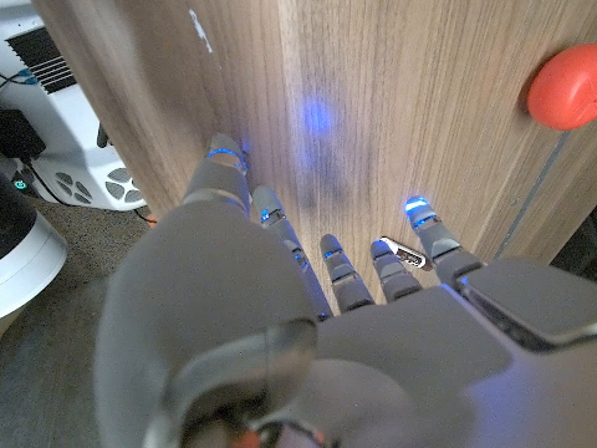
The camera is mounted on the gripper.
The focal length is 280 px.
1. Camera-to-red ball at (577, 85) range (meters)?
0.231
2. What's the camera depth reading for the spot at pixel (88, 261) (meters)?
1.208
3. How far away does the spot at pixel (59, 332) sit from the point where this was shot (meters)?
1.083
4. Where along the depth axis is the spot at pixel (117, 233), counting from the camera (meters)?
1.186
